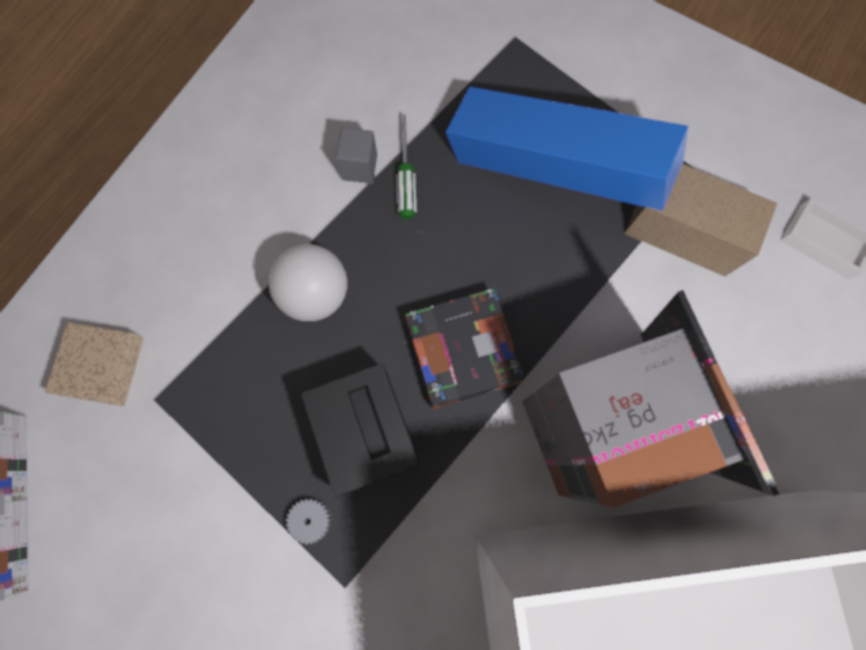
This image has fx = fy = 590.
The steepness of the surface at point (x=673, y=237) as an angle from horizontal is 90 degrees.
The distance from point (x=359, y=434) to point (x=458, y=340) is 4.6 inches.
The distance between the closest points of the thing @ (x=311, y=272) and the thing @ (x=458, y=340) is 2.2 inches.
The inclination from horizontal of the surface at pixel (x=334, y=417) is 0 degrees.
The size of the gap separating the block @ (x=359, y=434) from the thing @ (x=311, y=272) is 2.4 inches.
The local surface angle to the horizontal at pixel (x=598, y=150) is 19 degrees.
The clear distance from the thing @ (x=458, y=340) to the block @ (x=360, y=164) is 5.5 inches.
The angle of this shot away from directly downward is 14 degrees.
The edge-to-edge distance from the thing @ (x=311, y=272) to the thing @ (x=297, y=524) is 5.9 inches.
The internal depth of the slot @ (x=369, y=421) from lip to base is 0.5 inches.
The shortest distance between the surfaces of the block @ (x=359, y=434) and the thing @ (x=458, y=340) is 1.0 inches.
